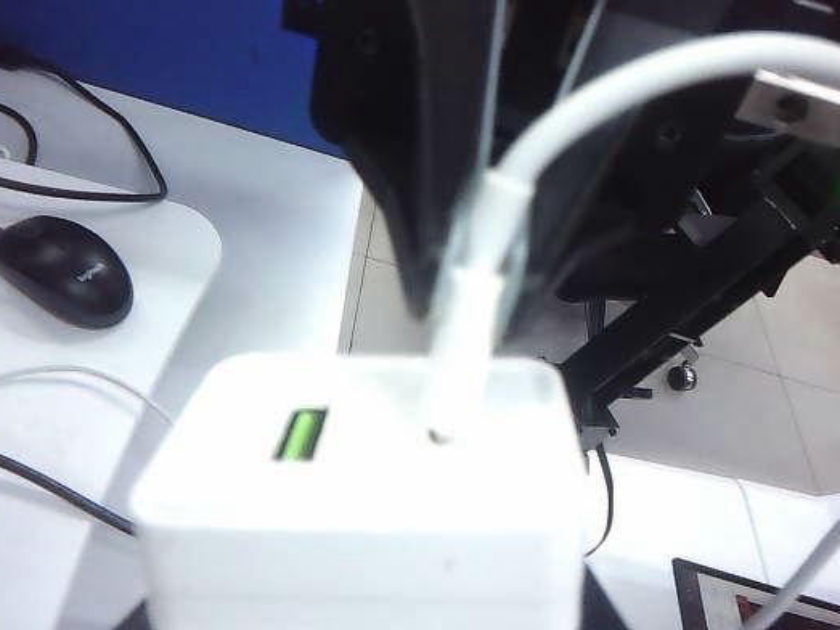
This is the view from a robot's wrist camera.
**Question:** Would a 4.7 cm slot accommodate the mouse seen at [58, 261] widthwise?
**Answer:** no

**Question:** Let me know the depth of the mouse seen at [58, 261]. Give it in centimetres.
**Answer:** The z-distance from the camera to the mouse seen at [58, 261] is 50.6 cm.

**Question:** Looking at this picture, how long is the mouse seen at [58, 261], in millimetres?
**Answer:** The object referred to as the mouse seen at [58, 261] is roughly 105 mm long.

